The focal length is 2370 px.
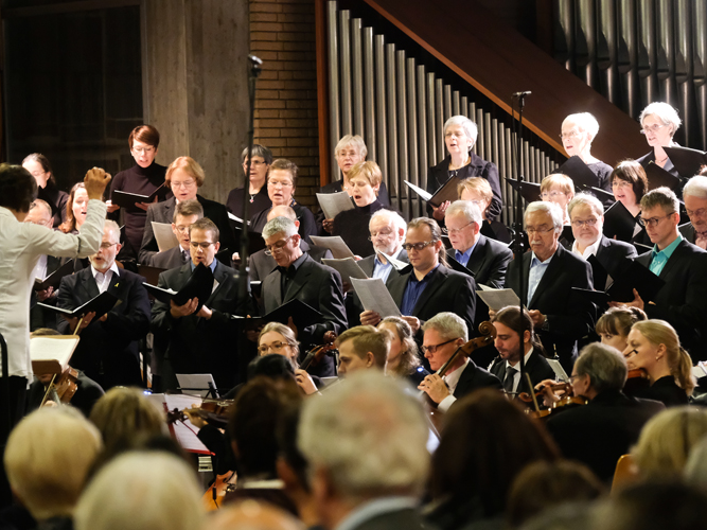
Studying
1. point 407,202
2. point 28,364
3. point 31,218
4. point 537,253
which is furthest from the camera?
point 407,202

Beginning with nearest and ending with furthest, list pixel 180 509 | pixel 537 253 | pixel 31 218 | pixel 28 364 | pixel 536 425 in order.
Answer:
pixel 180 509
pixel 536 425
pixel 28 364
pixel 537 253
pixel 31 218

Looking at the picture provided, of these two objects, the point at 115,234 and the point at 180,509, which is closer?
the point at 180,509

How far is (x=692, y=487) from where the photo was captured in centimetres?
339

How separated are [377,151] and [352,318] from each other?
5.42 metres

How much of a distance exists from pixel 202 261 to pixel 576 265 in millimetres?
2192

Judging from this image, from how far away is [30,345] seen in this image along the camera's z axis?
916cm

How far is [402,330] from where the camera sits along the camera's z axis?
10.4 m

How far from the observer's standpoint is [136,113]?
19236 mm

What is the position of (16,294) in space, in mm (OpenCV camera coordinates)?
(-1237, 107, 8681)

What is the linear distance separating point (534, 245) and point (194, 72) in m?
6.66

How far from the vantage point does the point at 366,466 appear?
3855 mm

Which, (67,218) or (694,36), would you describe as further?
(694,36)

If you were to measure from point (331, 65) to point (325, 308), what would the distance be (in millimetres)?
6590

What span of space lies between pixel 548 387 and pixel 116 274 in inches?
170

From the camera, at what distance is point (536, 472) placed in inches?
164

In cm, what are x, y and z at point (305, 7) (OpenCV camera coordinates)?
(-38, -206, 1895)

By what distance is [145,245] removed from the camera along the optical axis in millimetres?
14478

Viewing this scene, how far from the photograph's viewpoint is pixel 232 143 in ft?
59.9

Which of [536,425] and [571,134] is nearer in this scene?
[536,425]

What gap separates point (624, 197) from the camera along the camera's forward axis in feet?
43.2

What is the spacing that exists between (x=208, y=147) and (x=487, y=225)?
4.01 m

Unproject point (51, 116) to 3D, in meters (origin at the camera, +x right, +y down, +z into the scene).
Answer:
(-2.56, -1.26, 20.08)
